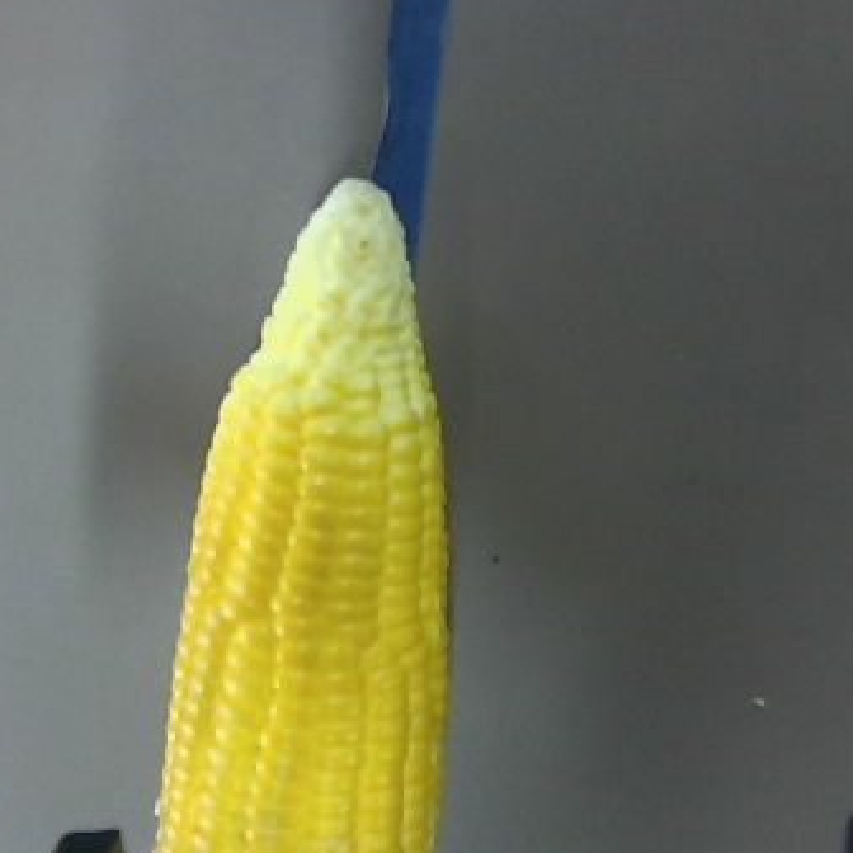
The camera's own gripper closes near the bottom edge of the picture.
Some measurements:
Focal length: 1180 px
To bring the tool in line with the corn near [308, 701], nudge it left.
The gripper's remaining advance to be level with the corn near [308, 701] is 2.3 cm.
